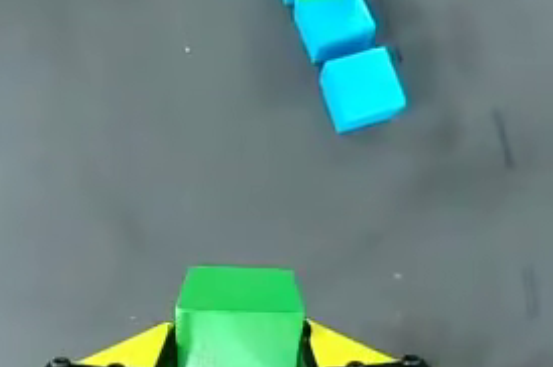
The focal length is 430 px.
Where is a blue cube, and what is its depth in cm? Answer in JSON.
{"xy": [362, 87], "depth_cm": 18.3}
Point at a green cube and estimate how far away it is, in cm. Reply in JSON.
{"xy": [241, 317], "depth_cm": 9.5}
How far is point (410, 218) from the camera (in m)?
0.206
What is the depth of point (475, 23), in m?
0.209
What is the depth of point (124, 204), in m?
0.220
